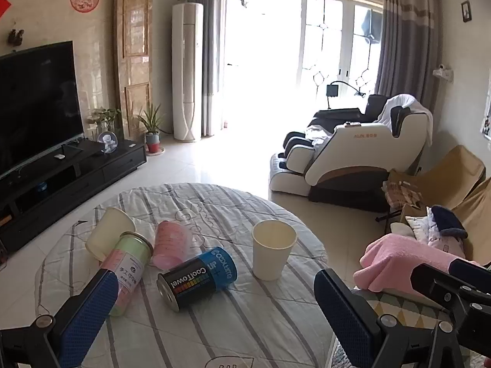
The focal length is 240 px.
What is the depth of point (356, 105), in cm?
186.6
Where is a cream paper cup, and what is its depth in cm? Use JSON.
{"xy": [271, 249], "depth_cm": 33.5}
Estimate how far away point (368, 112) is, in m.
1.78
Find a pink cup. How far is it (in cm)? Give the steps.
Position in the image: (170, 244)
Opposite edges: (154, 243), (189, 249)
Apparent size = √((189 − 154)² + (249 − 243)²) = 36 px
True size ≈ 6.1 cm
Depth = focal length × true size ÷ apparent size = 240 × 6.1 ÷ 36 = 40.7 cm
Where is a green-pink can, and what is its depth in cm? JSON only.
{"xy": [126, 268], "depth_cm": 33.0}
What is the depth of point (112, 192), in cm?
189.4
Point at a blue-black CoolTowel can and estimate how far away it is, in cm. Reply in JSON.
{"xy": [198, 283], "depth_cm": 32.3}
